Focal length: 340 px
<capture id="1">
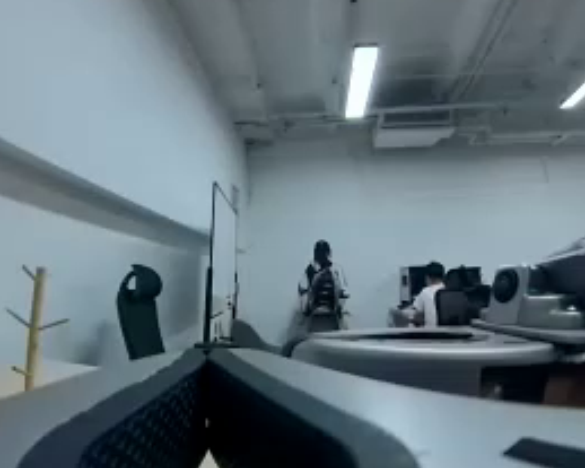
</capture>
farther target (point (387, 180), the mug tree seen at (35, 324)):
point (387, 180)
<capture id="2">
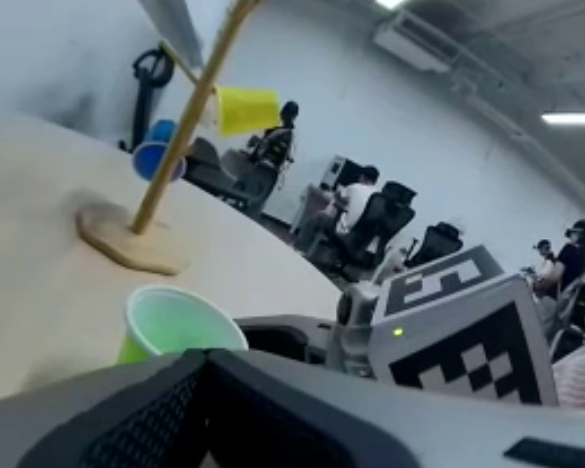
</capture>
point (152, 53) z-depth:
4 feet
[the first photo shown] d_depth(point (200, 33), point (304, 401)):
8 feet
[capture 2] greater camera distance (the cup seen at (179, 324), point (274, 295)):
point (274, 295)
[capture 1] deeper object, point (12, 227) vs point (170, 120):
point (170, 120)
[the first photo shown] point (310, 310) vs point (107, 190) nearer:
point (107, 190)
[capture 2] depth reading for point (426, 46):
13 feet
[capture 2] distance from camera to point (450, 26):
12 feet
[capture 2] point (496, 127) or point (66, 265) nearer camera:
point (66, 265)
